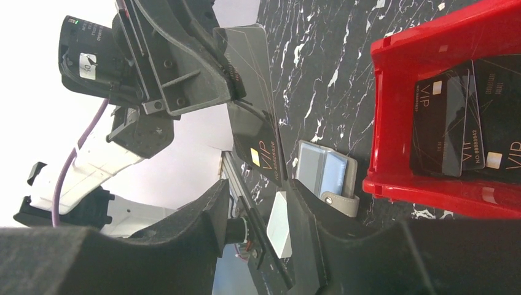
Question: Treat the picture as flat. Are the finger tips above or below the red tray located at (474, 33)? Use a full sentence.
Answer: In the picture, the finger tips are below the red tray located at (474, 33).

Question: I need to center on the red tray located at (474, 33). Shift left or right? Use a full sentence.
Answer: The red tray located at (474, 33) lies to the gripper's right.

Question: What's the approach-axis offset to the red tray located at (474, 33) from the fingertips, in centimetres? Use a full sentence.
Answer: The remaining forward travel before the fingers are even with the red tray located at (474, 33) is 7 centimeters.

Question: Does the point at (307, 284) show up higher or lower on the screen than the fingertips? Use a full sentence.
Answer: In the 2D image, the point at (307, 284) appears lower than the fingertips.

